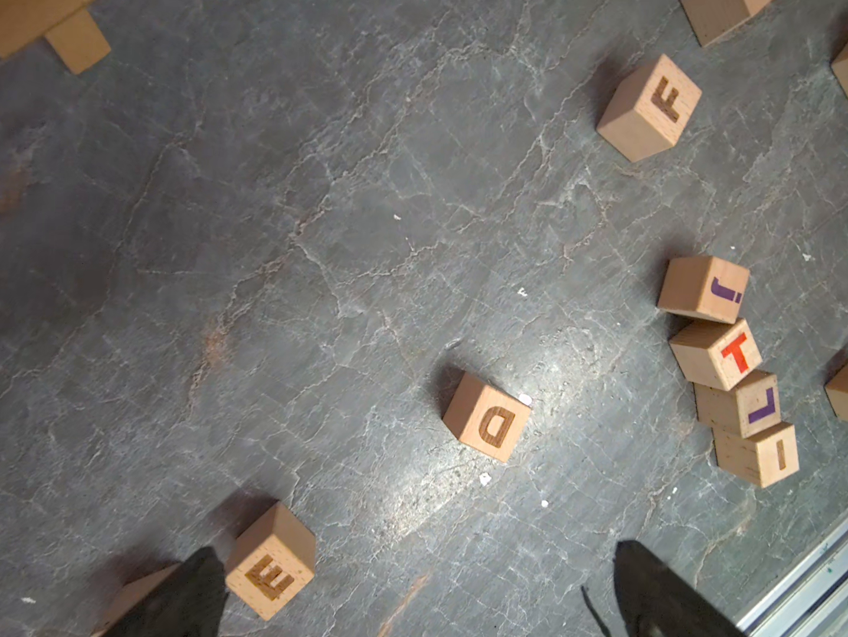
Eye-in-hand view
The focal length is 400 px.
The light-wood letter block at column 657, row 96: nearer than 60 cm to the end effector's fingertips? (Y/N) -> Y
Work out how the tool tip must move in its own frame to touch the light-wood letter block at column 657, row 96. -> right: 11.7 cm, up: 9.9 cm, forward: 16.2 cm
